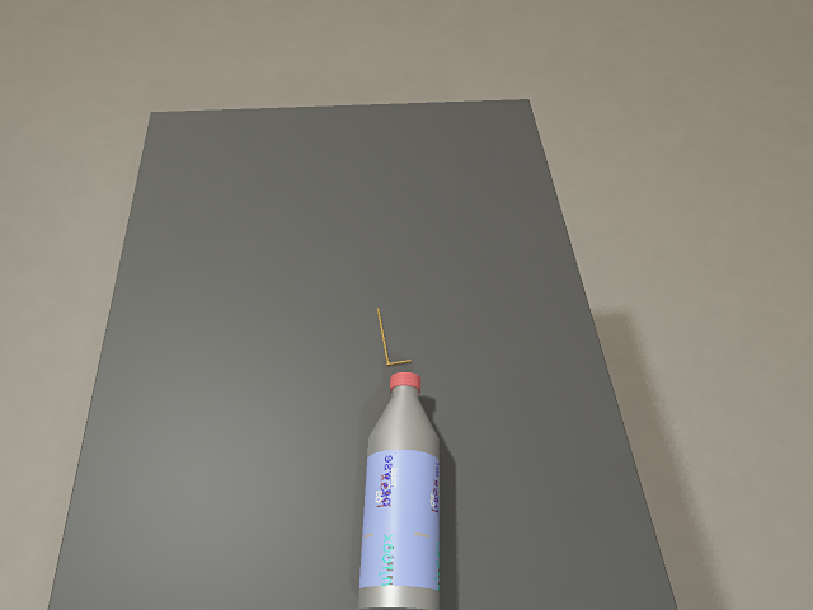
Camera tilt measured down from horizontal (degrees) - 58 degrees
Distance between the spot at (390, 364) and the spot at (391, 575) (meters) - 0.222 m
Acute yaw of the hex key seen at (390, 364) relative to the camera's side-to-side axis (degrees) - 80 degrees
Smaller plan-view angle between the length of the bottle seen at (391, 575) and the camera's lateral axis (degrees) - 88 degrees
